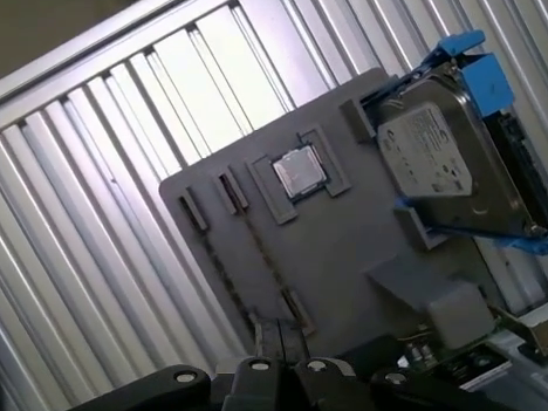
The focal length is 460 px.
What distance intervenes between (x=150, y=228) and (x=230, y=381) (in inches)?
10.87

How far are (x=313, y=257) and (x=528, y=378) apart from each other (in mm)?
169

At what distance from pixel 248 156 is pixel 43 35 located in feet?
3.099

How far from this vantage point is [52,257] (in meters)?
0.369

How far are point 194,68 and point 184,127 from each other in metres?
0.048

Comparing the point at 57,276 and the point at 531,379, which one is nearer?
the point at 531,379

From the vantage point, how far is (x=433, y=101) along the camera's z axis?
25.7 cm

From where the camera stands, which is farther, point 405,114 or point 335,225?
point 335,225

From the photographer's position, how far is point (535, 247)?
0.787 feet

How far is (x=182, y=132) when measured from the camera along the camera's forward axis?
373mm

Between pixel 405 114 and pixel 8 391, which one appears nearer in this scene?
pixel 405 114

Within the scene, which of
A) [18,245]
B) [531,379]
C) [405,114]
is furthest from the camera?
[18,245]

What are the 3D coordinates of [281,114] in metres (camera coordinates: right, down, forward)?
(0.006, -0.074, 0.378)

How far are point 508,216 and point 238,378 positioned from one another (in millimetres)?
197

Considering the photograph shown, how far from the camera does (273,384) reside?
104 mm

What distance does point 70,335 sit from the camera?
37.3cm

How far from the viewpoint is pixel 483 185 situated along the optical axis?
0.255m

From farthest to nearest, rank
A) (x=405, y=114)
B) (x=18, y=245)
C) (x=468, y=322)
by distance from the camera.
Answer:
(x=18, y=245) > (x=405, y=114) > (x=468, y=322)

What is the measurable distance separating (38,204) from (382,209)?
0.281 metres

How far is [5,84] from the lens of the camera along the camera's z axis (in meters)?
0.356

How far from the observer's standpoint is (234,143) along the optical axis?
0.369 meters

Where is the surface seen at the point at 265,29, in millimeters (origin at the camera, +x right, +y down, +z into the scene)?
(-8, -142, 374)

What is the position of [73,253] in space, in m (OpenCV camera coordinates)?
(-0.166, 0.040, 0.371)
